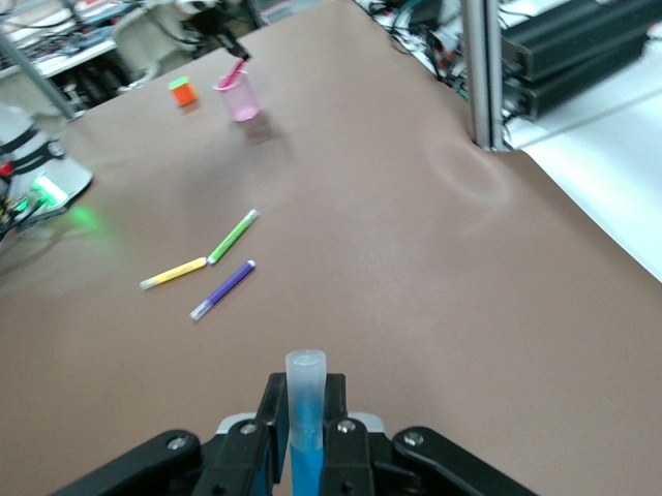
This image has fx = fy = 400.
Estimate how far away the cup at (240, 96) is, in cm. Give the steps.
Real span ≈ 7.4 cm
Edge pixels: (227, 102), (253, 91)
Apparent span = √((253 − 227)² + (102 − 91)²) = 28 px
Distance from the camera = focal length × real span ÷ apparent span = 400 × 7.4 ÷ 28 = 105.7 cm
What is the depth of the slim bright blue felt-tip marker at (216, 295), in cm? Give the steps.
Real span ≈ 13.5 cm
Edge pixels: (192, 318), (254, 261)
Apparent span = √((254 − 192)² + (318 − 261)²) = 84 px
Distance from the camera = focal length × real span ÷ apparent span = 400 × 13.5 ÷ 84 = 64.3 cm
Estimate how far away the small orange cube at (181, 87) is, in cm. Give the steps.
Real span ≈ 8.1 cm
Edge pixels: (177, 79), (189, 103)
Apparent span = √((189 − 177)² + (103 − 79)²) = 27 px
Distance from the camera = focal length × real span ÷ apparent span = 400 × 8.1 ÷ 27 = 120.0 cm
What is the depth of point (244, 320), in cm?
61.9
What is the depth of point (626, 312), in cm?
44.7
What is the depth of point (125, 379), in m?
0.62
